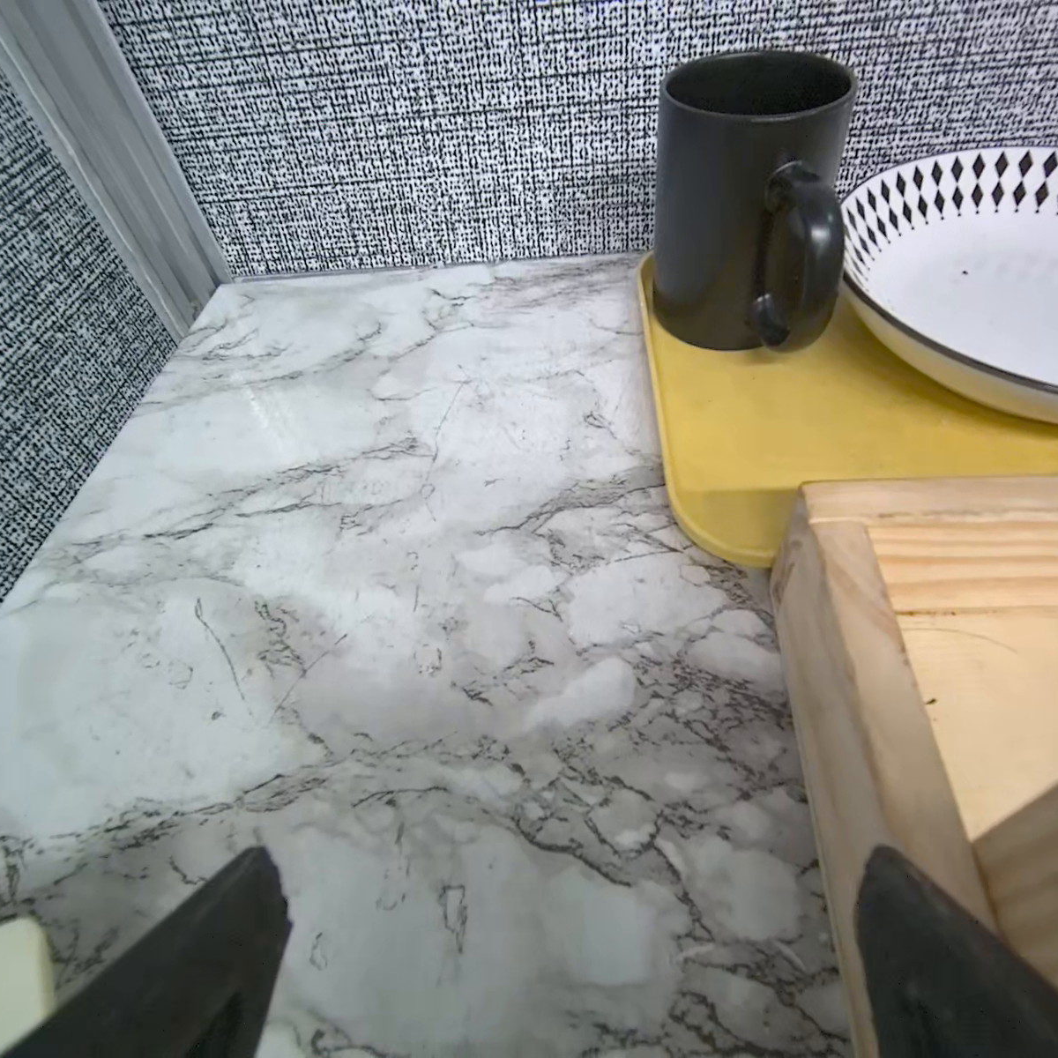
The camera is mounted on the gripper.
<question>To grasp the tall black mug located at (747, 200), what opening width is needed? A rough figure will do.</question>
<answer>8 centimeters</answer>
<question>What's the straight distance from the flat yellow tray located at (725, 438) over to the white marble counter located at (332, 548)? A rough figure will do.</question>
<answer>17 centimeters</answer>
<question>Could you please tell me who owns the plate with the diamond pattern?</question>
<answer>I'm afraid the photo can't show who owns the plate.</answer>
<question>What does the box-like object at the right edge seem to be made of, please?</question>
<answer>It seems to be light-coloured wood.</answer>
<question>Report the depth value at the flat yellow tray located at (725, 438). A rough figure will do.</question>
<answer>25 centimeters</answer>
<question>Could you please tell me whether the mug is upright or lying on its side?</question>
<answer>The mug is standing upright.</answer>
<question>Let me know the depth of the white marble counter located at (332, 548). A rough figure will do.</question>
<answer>24 centimeters</answer>
